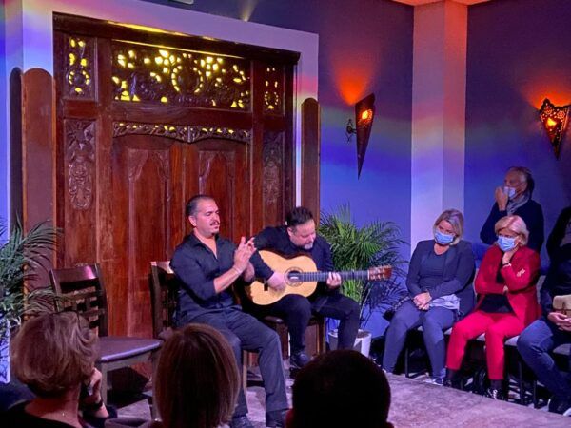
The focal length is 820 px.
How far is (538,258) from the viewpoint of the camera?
5.56 m

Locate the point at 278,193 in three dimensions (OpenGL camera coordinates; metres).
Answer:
(-0.05, 0.16, -6.21)

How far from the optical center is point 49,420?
80.4 inches

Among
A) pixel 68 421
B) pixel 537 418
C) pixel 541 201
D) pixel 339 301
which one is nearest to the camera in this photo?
pixel 68 421

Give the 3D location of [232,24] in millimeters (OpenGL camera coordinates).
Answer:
(-373, 1342, -5770)

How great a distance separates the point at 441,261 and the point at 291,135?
1.47 meters

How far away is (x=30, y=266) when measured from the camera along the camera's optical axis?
15.7 ft

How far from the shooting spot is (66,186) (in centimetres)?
510

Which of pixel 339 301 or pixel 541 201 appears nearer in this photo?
pixel 339 301

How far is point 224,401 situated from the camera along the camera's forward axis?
1.92 m

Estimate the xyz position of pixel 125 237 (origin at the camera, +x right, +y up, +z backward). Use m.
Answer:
(-1.06, -0.15, -5.38)

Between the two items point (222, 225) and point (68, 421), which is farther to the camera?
point (222, 225)

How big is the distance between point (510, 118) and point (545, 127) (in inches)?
13.7

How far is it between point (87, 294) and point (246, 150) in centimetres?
175

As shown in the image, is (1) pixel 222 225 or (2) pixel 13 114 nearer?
(2) pixel 13 114

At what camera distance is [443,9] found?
691 centimetres

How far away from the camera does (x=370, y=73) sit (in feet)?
22.3

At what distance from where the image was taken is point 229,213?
19.4ft

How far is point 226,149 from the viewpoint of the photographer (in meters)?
5.89

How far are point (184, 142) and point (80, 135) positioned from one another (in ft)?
2.56

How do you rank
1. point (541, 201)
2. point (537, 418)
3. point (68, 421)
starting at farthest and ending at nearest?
point (541, 201)
point (537, 418)
point (68, 421)

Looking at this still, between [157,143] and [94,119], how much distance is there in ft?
1.64

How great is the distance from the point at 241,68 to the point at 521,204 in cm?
242
